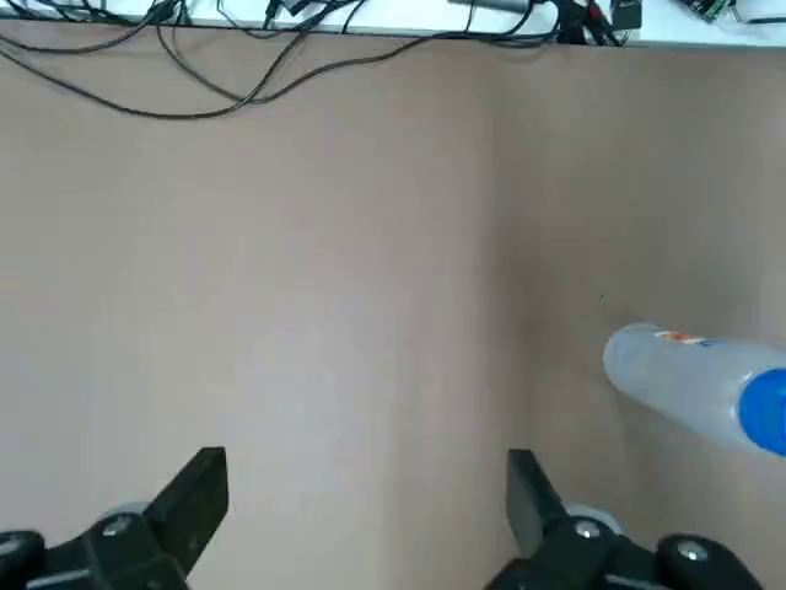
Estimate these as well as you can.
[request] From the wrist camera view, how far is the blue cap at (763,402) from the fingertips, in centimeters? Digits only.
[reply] 34.3
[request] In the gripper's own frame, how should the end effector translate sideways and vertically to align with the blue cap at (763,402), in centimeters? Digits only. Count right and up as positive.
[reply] 27.8, -4.9
